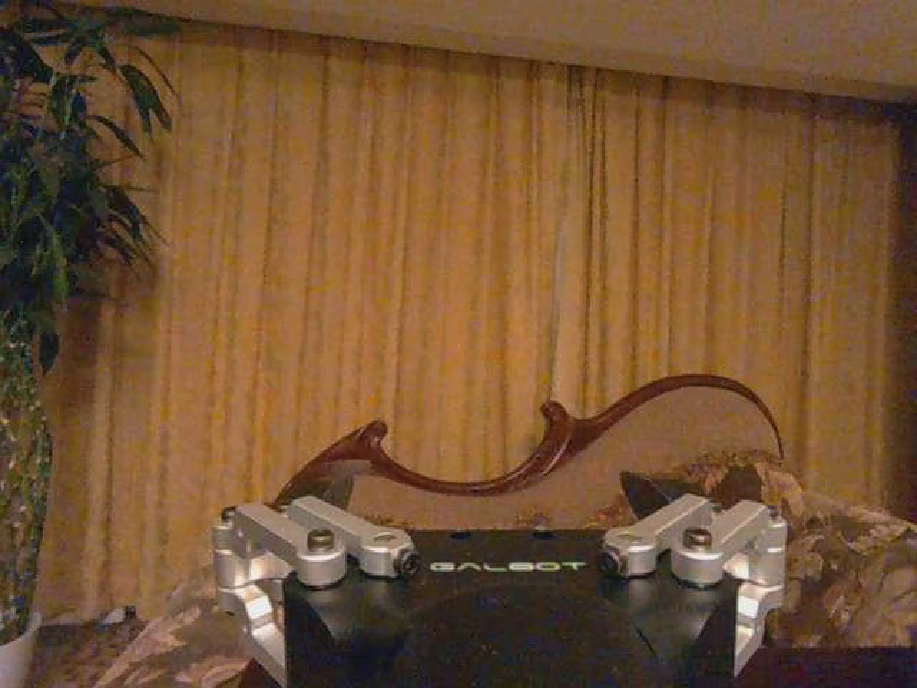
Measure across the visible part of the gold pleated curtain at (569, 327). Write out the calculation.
Real size ~ 333.7 cm
Edge pixels: (94, 317), (886, 335)
Size in pixels = sqrt((886 - 94)**2 + (335 - 317)**2) = 792 px
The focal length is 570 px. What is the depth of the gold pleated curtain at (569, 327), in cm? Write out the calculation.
Depth = focal length * real size / size in pixels = 570 * 333.7 / 792 = 240.2 cm
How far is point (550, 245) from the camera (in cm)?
232.8
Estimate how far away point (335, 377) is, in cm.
222.1
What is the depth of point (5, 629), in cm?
147.6
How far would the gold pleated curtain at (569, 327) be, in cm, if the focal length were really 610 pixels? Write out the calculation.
Depth = focal length * real size / size in pixels = 610 * 333.7 / 792 = 257.0 cm
